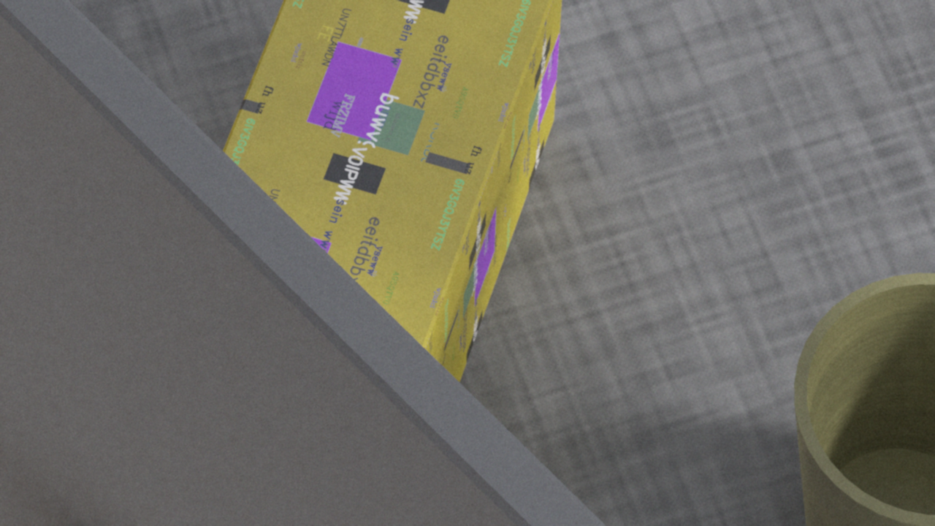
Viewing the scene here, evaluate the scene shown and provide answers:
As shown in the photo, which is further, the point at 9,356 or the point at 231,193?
the point at 9,356

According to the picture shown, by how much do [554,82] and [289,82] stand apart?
8.9 centimetres

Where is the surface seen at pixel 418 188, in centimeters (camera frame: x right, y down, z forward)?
(-1.2, -1.8, 91.0)

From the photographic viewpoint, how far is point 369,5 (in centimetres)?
93.3

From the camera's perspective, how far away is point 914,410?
0.945m

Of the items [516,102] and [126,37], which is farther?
[126,37]

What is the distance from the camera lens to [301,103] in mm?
920

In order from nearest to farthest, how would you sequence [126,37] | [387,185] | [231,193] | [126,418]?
[231,193] < [126,418] < [387,185] < [126,37]

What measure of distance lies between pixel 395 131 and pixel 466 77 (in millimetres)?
23

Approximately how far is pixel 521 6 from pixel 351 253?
7.9 cm

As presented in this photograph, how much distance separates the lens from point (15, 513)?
687 mm

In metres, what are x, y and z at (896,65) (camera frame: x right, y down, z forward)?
(0.114, -0.052, 1.015)

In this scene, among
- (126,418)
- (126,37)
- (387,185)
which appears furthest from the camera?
(126,37)

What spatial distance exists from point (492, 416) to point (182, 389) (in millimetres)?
85

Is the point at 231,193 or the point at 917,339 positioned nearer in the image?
the point at 231,193

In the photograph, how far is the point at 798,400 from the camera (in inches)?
34.89

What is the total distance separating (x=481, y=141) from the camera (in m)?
0.916

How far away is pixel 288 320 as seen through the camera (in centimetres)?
48.4

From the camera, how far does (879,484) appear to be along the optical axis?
0.955 metres

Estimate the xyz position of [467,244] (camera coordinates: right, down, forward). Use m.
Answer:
(0.000, -0.004, 0.911)

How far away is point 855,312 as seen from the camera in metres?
0.901

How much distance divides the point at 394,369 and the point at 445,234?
431mm

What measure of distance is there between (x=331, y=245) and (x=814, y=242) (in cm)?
15.0
